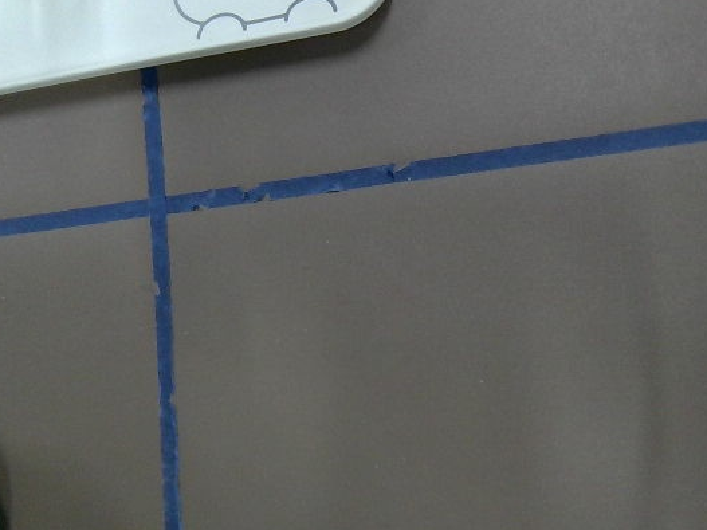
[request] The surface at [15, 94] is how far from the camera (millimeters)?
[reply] 373
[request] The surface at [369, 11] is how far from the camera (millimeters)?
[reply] 316
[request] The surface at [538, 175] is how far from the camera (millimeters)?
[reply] 299
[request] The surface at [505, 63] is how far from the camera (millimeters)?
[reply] 308
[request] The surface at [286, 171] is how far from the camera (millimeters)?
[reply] 329
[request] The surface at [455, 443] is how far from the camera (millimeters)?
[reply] 295
